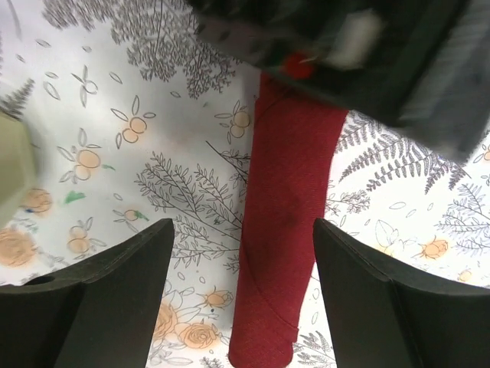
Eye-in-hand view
The side offset from the fingertips to the rolled napkin at (291, 199) works out to 2.7 cm to the right.
Only counting the approach direction, the rolled napkin at (291, 199) is forward of the fingertip plane by 2.3 cm.
